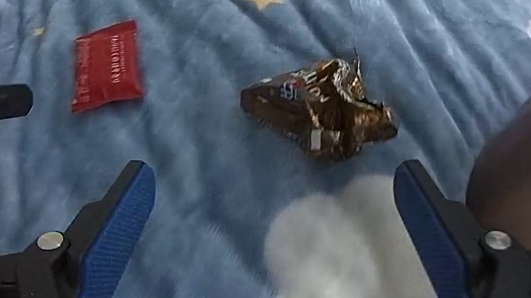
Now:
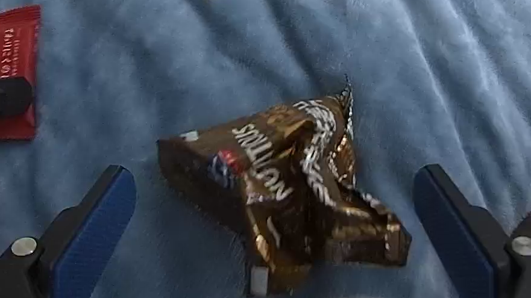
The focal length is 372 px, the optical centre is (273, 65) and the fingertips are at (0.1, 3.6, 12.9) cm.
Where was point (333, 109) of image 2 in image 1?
[347, 61]
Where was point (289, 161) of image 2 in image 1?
[326, 83]
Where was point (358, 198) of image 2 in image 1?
[365, 101]
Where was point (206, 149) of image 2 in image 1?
[277, 82]
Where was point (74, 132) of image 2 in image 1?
[178, 95]
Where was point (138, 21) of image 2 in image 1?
[215, 26]
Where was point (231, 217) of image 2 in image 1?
[293, 125]
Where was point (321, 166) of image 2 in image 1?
[343, 86]
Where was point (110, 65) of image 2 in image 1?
[199, 54]
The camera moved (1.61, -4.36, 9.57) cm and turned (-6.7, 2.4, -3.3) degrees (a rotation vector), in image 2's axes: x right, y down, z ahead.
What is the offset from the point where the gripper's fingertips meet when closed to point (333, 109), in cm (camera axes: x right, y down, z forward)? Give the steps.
Same point in image 1: (347, 61)
Lens distortion: small
Corrected for the turn = (347, 61) rotated by (6.7, -2.4, 3.3) degrees = (333, 21)
Disparity in y = 21 - 109 = -88 px
Pixels from centre = 21 - 65 = -44 px
Depth = (focal length * move down - pixels from centre * move ahead) / disparity = (372 * (-4.36) - (-44) * 9.57) / (-88) = (-1621.92 - (-421.08)) / (-88) = -1200.84 / (-88) = 13.6 cm
Right of the camera = (x - centre x) * depth / focal length = (333 - 273) * 13.6 / 372 = 2.2 cm
Down from the camera = (y - centre y) * depth / focal length = (109 - 65) * 13.6 / 372 = 1.6 cm
Offset = (right, down, depth) - fingertips = (2.2, 1.6, 13.6) - (0.1, 3.6, 12.9) = (2.1, -2.0, 0.7) cm
Would closing now pinch that exact spot? maybe
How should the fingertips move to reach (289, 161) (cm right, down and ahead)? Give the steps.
Same point in image 1: (326, 83)
Lens distortion: small
Corrected for the turn = (326, 83) rotated by (6.7, -2.4, 3.3) degrees = (310, 42)
Disparity in y = 42 - 161 = -119 px
Pixels from centre = 42 - 65 = -23 px
Depth = (focal length * move down - pixels from centre * move ahead) / disparity = (372 * (-4.36) - (-23) * 9.57) / (-119) = (-1621.92 - (-220.11)) / (-119) = -1401.81 / (-119) = 11.8 cm
Right of the camera = (x - centre x) * depth / focal length = (289 - 273) * 11.8 / 372 = 0.5 cm
Down from the camera = (y - centre y) * depth / focal length = (161 - 65) * 11.8 / 372 = 3.0 cm
Offset = (right, down, depth) - fingertips = (0.5, 3.0, 11.8) - (0.1, 3.6, 12.9) = (0.4, -0.6, -1.1) cm
Would closing now pinch that exact spot? yes
